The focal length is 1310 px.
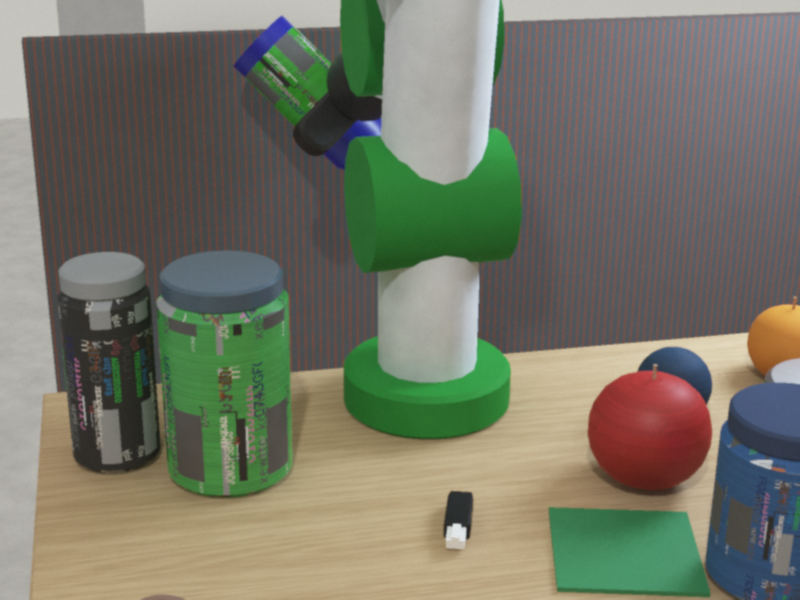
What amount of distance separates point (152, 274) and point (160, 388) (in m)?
0.343

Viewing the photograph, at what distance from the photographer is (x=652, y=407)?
85.0 cm

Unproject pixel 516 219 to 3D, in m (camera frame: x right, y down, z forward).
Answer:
(0.081, -0.056, 0.913)

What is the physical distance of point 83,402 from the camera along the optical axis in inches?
34.49

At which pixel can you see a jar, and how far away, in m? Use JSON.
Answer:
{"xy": [225, 372], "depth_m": 0.831}

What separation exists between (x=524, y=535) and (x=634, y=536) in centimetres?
6.9

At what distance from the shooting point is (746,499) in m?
0.742

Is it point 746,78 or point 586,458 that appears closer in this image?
point 586,458

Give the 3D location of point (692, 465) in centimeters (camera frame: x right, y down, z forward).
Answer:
(19.2, 10.9, 85.9)

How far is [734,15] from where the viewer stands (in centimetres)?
138.9

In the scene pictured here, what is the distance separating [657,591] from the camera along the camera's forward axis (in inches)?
30.48

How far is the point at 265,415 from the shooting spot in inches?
33.65

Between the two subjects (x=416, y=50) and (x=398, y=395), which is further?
(x=398, y=395)

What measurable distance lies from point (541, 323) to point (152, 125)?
1.585 feet

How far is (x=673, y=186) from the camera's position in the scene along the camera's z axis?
1.438m

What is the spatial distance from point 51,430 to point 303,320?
1.560 ft

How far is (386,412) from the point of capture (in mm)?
946
